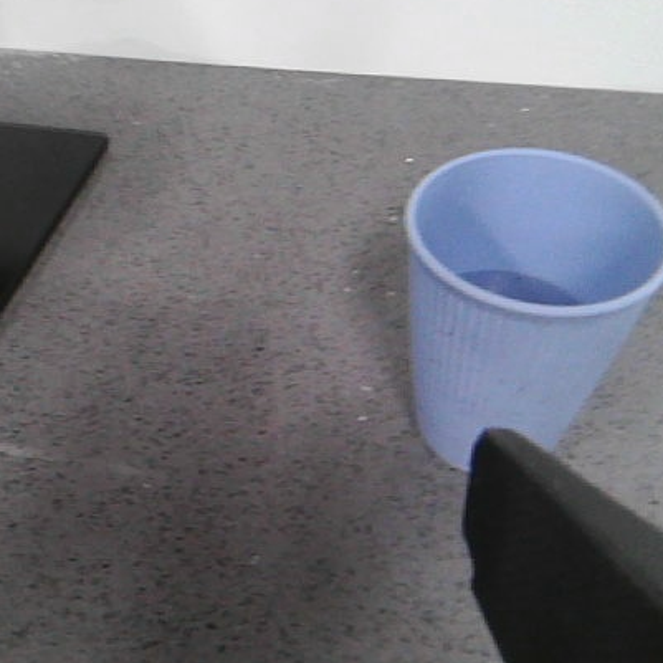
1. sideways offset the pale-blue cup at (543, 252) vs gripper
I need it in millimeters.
111 mm to the right
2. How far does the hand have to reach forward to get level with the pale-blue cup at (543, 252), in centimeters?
17 cm
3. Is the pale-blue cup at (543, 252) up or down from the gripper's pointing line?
down
